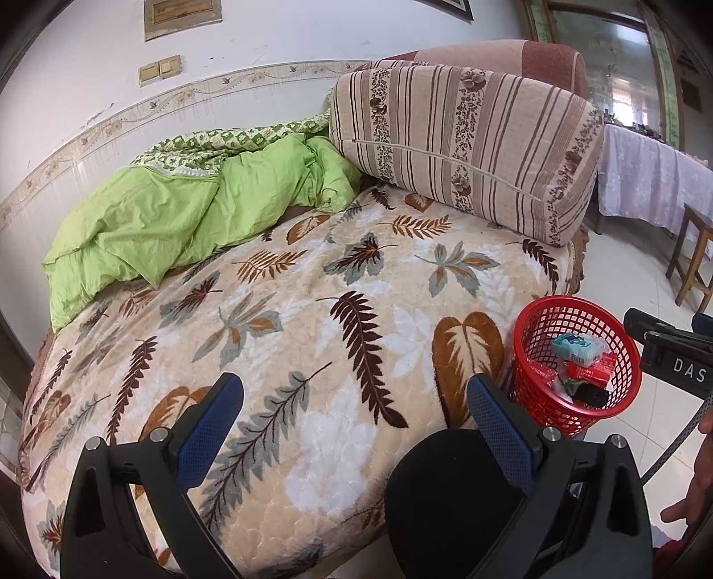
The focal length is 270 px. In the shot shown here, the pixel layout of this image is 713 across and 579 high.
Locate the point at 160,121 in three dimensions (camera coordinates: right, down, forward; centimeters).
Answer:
(-70.3, -63.2, 64.5)

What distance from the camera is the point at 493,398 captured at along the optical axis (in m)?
0.09

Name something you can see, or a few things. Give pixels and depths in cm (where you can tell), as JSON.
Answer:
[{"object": "teal tissue pack", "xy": [577, 350], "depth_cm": 27.2}, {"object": "red mesh basket", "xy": [530, 339]}, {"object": "green quilt", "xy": [178, 214], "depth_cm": 58.6}, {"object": "striped bolster", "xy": [464, 147], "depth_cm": 50.4}, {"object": "leaf-patterned blanket", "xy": [276, 330], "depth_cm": 38.6}]

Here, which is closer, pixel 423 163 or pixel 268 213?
pixel 423 163

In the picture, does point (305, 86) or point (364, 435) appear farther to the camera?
point (305, 86)

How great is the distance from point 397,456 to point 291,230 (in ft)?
1.98

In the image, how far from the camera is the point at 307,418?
261 mm

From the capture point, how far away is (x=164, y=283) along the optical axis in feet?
1.87

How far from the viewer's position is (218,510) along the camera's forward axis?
7.00 inches

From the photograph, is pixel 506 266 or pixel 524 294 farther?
pixel 506 266

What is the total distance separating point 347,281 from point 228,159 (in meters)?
0.63

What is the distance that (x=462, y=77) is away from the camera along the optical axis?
0.41 m

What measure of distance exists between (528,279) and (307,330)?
1.200 ft

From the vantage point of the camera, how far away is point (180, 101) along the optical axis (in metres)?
0.65

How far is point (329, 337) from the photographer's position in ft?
1.16

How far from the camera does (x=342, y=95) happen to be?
2.151 ft

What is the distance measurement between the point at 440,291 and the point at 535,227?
0.27 m

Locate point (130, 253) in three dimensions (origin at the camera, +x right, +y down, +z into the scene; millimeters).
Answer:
(-554, -108, 499)
